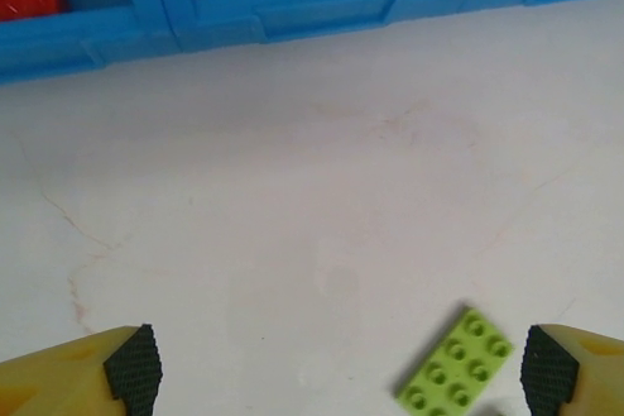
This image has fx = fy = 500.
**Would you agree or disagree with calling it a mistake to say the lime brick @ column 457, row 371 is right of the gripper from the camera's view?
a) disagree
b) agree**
a) disagree

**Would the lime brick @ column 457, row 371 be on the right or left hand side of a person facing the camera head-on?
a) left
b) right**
a) left

